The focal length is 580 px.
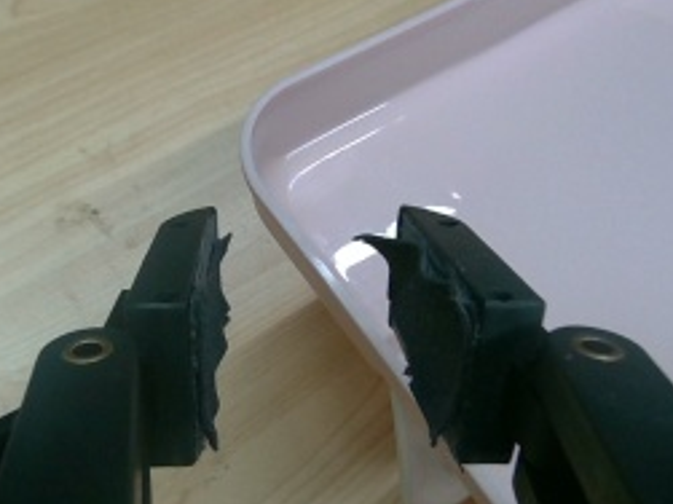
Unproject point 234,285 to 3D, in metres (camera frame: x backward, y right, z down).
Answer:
(-0.241, -0.043, 0.014)

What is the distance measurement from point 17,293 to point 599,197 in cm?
21.6

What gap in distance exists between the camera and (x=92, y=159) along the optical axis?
0.810 ft

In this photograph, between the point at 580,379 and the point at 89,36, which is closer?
the point at 580,379

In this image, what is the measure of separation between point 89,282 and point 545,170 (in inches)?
6.88

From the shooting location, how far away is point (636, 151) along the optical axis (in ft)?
0.695

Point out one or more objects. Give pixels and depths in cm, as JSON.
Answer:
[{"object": "pink lid", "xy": [559, 121], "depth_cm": 20.8}]

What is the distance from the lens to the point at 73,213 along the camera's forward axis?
23.6 centimetres

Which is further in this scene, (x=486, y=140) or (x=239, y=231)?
(x=239, y=231)

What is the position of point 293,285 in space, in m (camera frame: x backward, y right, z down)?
(-0.247, -0.019, 0.014)

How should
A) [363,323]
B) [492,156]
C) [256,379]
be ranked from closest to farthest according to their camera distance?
1. [363,323]
2. [492,156]
3. [256,379]

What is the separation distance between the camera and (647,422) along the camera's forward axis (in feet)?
0.216

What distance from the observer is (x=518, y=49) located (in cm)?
21.2

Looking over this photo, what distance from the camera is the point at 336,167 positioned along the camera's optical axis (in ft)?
0.598

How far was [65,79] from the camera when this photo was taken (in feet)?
0.848

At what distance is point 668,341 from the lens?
0.197 metres

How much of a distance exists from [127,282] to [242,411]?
2.76 inches

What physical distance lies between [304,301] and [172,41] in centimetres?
14.5
